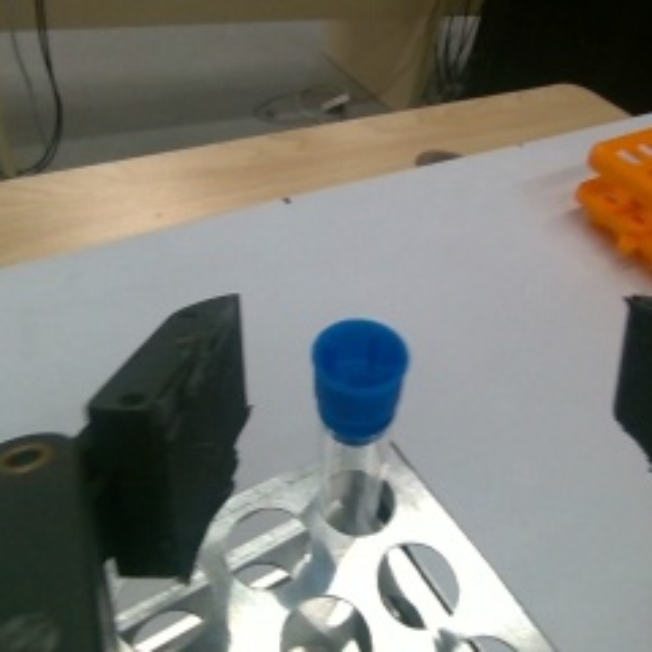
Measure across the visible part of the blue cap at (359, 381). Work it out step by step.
Actual span ≈ 2.2 cm
Edges: (359, 321), (359, 444)
Span in pixels = 444 - 321 = 123 px
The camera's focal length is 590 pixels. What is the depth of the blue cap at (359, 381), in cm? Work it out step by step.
Distance from the camera = focal length × actual span / span in pixels = 590 × 2.2 / 123 = 10.6 cm
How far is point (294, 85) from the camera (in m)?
1.985
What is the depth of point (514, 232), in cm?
36.1
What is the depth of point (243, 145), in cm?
41.8
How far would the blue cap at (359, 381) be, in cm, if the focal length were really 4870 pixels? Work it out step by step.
Distance from the camera = focal length × actual span / span in pixels = 4870 × 2.2 / 123 = 87.1 cm
